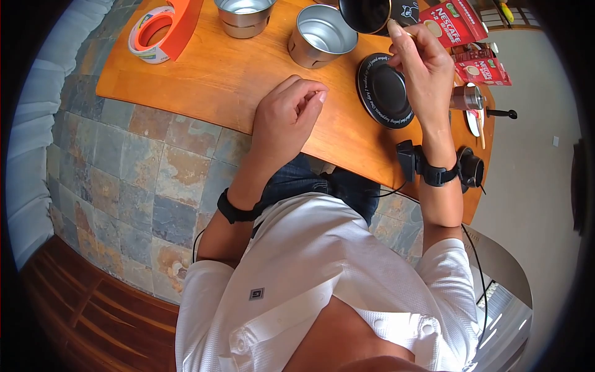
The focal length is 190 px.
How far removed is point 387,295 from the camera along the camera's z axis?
174 millimetres

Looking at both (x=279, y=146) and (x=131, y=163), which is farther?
(x=131, y=163)

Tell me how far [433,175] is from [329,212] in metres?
0.223

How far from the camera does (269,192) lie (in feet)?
1.626

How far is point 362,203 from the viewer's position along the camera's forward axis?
0.544 m

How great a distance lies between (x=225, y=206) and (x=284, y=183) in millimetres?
252

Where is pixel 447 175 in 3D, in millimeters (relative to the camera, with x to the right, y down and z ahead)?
(206, -16, 201)

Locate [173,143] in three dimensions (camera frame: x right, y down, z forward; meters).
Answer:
(-0.701, -0.243, 0.877)

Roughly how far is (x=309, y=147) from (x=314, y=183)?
0.756 feet

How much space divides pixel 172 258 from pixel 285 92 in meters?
1.371

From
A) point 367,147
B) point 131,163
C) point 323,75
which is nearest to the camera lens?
point 323,75

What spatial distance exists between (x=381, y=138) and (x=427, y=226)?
0.190 metres

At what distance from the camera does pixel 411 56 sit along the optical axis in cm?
12.7

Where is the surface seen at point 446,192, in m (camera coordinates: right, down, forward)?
(0.222, 0.008, 0.220)

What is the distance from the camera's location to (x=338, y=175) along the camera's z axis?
57.1 centimetres

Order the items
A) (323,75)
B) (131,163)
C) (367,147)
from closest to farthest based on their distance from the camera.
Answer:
(323,75), (367,147), (131,163)

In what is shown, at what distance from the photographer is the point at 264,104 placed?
201 mm

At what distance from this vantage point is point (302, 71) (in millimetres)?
252

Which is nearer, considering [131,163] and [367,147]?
[367,147]

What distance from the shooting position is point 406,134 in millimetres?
315

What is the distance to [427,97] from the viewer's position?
0.144m

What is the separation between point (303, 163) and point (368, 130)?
281 millimetres
